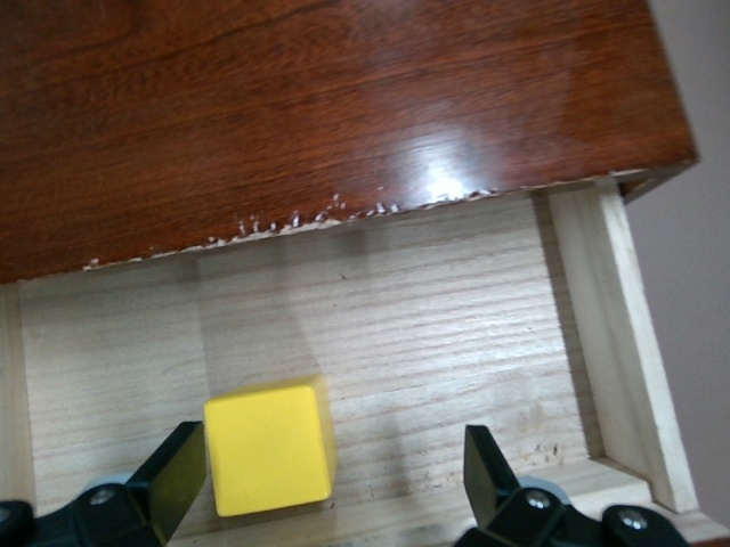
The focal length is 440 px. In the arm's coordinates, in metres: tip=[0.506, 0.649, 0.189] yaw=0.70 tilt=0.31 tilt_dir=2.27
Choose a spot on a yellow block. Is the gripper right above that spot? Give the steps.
Yellow block: pixel (268, 449)
Going straight down, the gripper lands at: (347, 413)
Gap right in the picture ≈ -0.032 m
Gap up in the picture ≈ -0.010 m
Picture right, in the arm's axes = (cos(yaw), sin(yaw)) = (cos(0.70), sin(0.70)) = (0.765, 0.644)
Picture up, in the arm's axes = (-sin(yaw), cos(yaw)) = (-0.644, 0.765)
Move = gap right * picture right + gap up * picture up = -0.032 * (0.765, 0.644) + (-0.010) * (-0.644, 0.765) = (-0.018, -0.028) m
Goal = tip + move = (0.506, 0.649) + (-0.018, -0.028) = (0.488, 0.621) m
Distance to move = sqrt((-0.018)^2 + (-0.028)^2) = 0.033 m
Lined up (within 0.02 m)? 0.033 >= 0.02, so no
